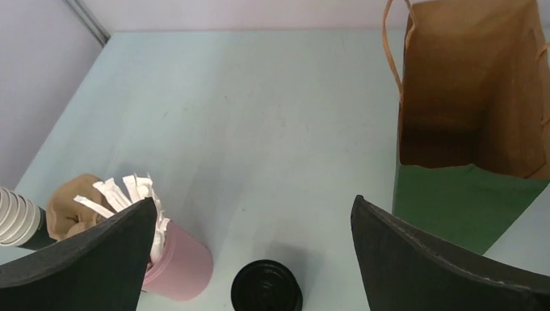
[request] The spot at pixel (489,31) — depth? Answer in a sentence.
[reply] In camera coordinates, the spot at pixel (489,31) has a depth of 40.3 cm.
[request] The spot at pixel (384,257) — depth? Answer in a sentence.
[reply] In camera coordinates, the spot at pixel (384,257) has a depth of 11.2 cm.
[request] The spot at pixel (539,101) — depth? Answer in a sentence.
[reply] In camera coordinates, the spot at pixel (539,101) has a depth of 31.8 cm.
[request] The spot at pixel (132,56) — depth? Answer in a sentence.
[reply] In camera coordinates, the spot at pixel (132,56) has a depth of 92.2 cm.
